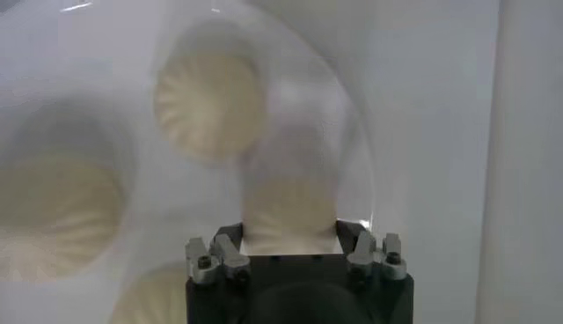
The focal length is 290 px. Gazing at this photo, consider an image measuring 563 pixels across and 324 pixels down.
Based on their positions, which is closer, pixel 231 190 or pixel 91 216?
pixel 91 216

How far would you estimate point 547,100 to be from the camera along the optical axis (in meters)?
0.279

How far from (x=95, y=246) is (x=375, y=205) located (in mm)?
216

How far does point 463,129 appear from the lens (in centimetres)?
30.6

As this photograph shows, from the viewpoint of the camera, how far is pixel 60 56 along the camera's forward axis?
18.5 cm

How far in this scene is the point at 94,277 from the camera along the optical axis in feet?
0.700

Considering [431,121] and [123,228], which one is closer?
[123,228]

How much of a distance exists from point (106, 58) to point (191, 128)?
72 mm

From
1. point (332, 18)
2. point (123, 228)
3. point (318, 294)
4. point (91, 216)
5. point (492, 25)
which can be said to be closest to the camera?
point (318, 294)

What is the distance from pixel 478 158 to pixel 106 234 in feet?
1.172

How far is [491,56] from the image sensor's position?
0.307m

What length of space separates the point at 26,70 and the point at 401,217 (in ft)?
1.060

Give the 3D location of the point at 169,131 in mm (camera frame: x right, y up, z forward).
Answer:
(-85, 26, 215)

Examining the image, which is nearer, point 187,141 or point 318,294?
point 318,294

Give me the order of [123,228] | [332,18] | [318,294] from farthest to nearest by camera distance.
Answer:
[332,18] > [123,228] > [318,294]

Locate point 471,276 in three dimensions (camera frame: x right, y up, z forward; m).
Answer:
(0.215, -0.124, 0.328)

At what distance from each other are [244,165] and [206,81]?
2.83 inches

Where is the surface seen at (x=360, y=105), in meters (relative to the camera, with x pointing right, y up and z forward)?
(0.072, 0.058, 0.271)

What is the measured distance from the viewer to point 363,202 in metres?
0.258

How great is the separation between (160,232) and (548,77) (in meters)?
0.382

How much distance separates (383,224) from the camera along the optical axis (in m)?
0.289

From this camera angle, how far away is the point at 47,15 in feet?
0.575

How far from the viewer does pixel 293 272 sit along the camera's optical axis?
0.501 ft
